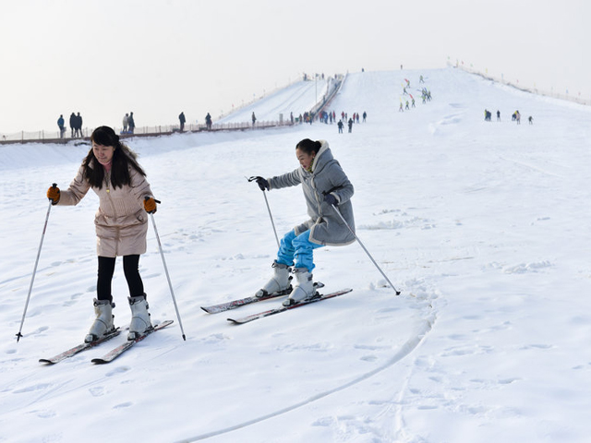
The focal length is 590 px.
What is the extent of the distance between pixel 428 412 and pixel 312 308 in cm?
211

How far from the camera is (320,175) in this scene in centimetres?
499

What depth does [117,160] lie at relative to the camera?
438 centimetres

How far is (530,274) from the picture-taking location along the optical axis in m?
5.60

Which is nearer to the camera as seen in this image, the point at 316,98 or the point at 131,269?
the point at 131,269

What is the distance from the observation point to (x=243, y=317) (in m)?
4.83

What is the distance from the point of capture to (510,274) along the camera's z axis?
5.64 meters

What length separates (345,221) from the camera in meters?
5.13

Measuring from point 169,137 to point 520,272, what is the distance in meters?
28.0

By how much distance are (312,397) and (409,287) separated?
2.43m

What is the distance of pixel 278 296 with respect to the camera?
5.39 metres

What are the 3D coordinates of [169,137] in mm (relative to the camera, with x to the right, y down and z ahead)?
(-6706, -4446, 31605)

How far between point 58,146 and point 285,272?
22.3 m

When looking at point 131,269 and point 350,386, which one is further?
point 131,269

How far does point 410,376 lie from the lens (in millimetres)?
3373

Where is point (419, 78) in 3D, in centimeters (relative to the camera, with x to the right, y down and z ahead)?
(1517, -1742, 7234)

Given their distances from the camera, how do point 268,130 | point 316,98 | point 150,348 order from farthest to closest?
point 316,98
point 268,130
point 150,348

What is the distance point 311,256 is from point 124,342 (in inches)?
67.4

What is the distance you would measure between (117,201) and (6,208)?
28.3 feet

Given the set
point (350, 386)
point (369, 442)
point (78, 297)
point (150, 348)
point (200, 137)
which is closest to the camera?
point (369, 442)

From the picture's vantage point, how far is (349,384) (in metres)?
3.35

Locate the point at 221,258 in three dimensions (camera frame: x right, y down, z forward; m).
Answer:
(-0.92, 0.46, 7.33)

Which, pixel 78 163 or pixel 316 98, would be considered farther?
pixel 316 98
